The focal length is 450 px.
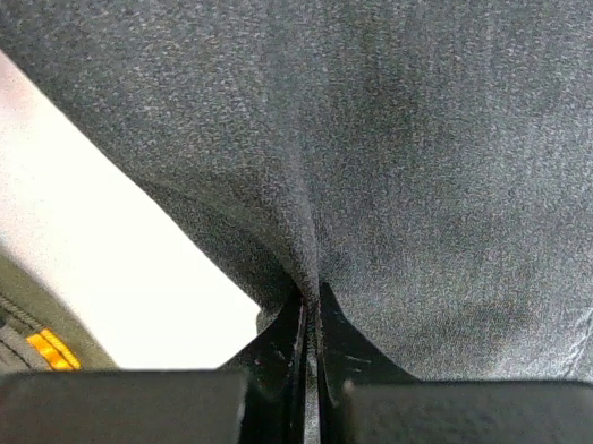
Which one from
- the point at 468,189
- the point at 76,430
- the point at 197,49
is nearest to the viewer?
the point at 76,430

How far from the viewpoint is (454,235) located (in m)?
0.146

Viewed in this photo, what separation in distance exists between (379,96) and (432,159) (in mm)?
26

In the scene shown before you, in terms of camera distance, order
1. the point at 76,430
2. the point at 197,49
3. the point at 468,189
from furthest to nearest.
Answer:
the point at 468,189 > the point at 197,49 > the point at 76,430

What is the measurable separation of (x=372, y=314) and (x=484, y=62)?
88 millimetres

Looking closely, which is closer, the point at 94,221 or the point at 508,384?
the point at 508,384

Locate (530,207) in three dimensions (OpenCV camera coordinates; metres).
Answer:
(0.078, -0.005, 0.146)

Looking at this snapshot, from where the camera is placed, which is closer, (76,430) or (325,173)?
(76,430)

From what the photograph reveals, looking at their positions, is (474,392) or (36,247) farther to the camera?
(36,247)

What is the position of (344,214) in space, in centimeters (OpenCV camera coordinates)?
(1.5, -0.2, 13.6)

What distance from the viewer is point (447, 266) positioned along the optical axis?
15.2cm

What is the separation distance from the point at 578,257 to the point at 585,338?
5.0 cm

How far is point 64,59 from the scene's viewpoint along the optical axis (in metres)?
0.103

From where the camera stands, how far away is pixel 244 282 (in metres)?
0.135

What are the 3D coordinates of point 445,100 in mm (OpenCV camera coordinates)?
(42, -34, 124)

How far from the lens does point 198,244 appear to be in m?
0.129

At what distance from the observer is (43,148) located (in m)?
0.115

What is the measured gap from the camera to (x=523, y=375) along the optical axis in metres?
0.192

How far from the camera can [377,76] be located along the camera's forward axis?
0.119 meters

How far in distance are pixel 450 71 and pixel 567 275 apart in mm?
98

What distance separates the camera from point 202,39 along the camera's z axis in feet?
0.346

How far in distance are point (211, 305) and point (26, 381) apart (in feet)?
0.378

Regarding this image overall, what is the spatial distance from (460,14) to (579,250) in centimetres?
10.1
